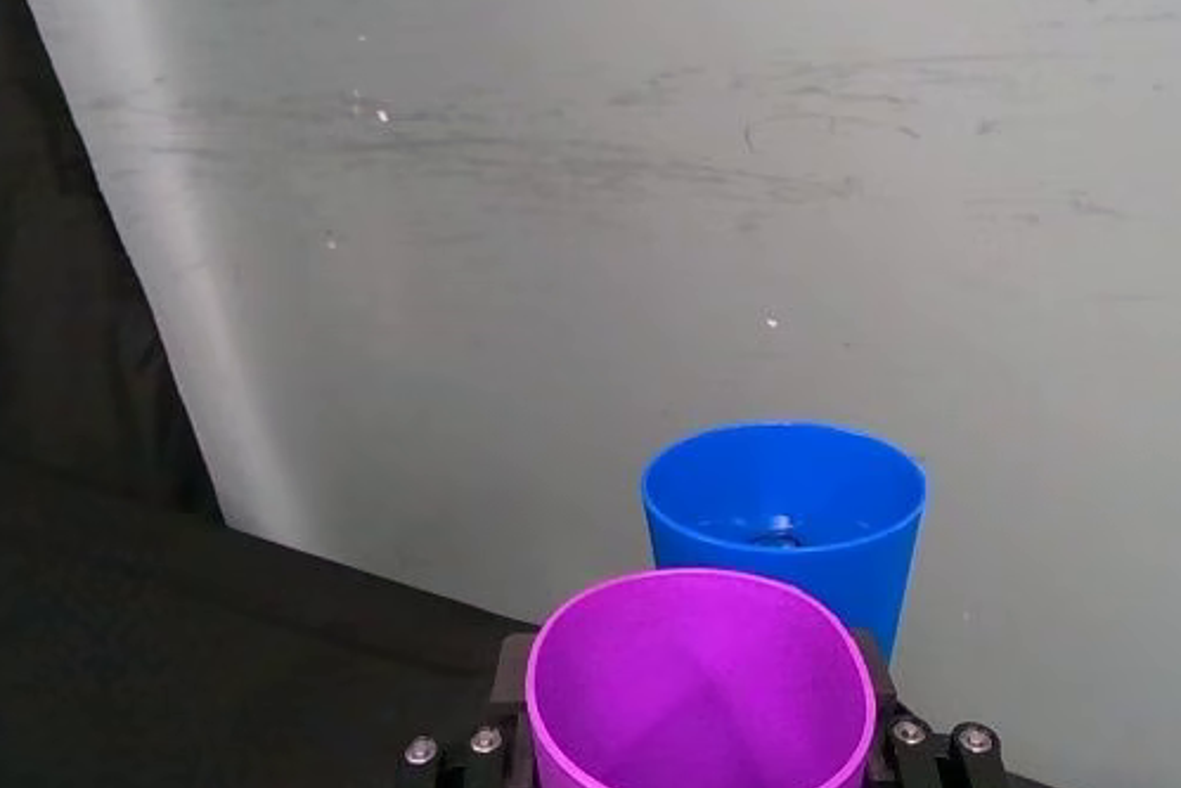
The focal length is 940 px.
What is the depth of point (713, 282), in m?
0.658
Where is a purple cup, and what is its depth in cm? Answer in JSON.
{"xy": [699, 699], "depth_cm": 14.9}
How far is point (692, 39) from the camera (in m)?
0.594
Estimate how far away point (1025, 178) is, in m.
0.536
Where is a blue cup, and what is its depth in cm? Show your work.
Location: (808, 505)
Endpoints: (656, 458), (911, 559)
Size in pixels = sqrt((911 - 656)^2 + (559 - 458)^2) = 274 px
Physical size: about 5.6 cm
Depth = focal length * physical size / size in pixels = 940 * 5.6 / 274 = 19.2 cm
